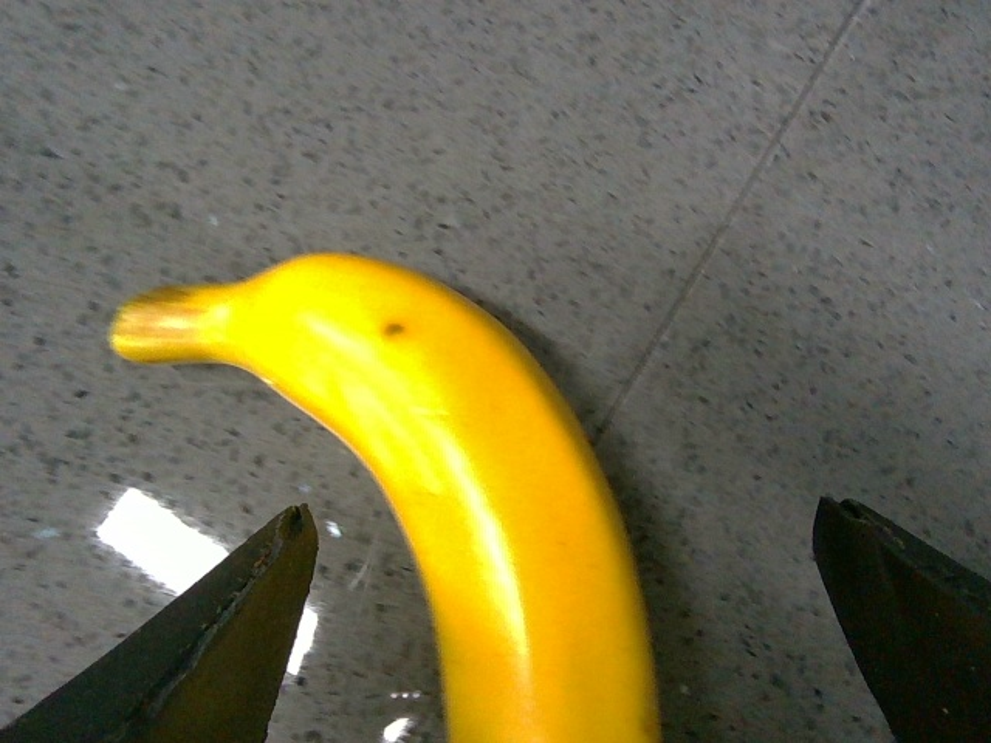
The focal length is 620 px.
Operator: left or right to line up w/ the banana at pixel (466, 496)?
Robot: Left
